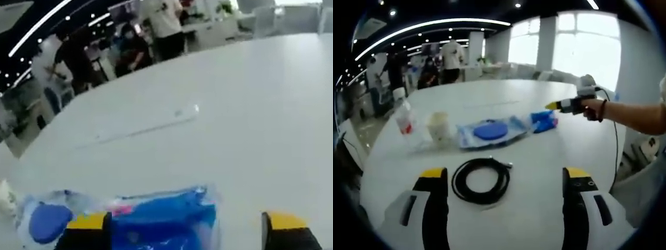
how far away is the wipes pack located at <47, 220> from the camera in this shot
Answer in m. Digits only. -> 0.213
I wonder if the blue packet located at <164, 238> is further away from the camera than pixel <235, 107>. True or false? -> false
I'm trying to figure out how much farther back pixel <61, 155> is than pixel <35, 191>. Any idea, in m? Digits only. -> 0.094
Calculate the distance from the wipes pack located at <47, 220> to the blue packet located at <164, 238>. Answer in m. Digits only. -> 0.207
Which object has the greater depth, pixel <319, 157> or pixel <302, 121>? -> pixel <302, 121>
